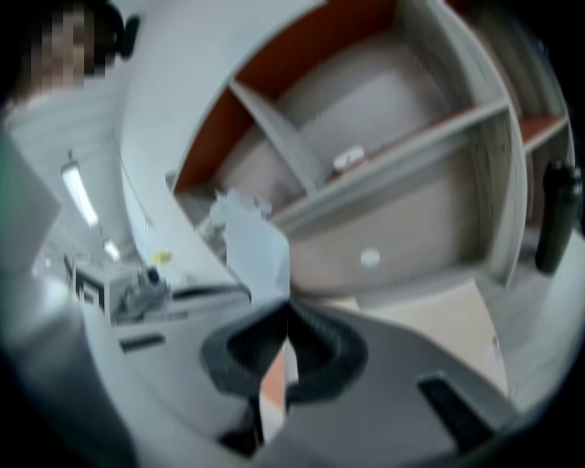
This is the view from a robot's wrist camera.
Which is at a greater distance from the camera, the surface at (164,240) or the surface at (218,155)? the surface at (164,240)
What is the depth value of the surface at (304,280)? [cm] about 45.7 centimetres
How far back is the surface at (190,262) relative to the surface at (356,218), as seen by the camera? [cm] about 56.8 centimetres
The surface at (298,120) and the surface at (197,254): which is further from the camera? the surface at (197,254)
